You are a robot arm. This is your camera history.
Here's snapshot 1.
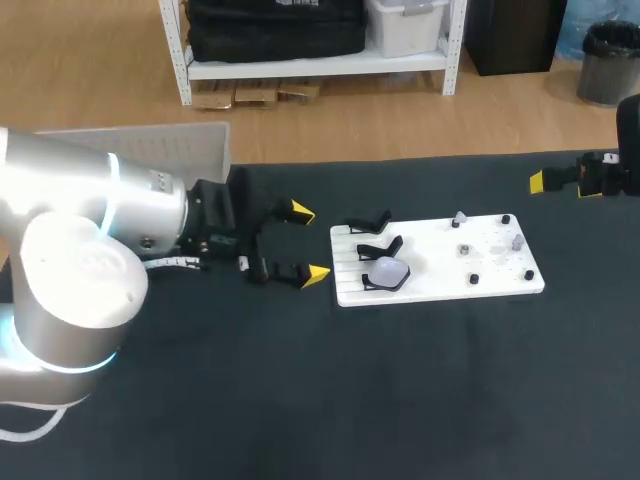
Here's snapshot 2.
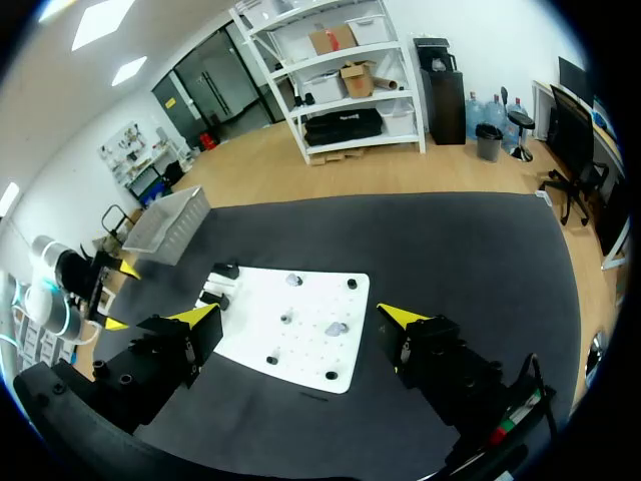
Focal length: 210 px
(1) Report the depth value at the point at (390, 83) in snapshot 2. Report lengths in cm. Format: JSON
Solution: {"result_cm": 132.0}
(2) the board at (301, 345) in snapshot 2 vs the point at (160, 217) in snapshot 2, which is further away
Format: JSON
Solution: {"result": "point at (160, 217) in snapshot 2"}
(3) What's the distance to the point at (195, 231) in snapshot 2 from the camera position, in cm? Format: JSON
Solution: {"result_cm": 54.3}
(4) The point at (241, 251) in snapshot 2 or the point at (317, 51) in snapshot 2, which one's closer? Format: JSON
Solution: {"result": "point at (241, 251) in snapshot 2"}
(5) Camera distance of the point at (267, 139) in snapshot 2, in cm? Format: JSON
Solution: {"result_cm": 310.5}
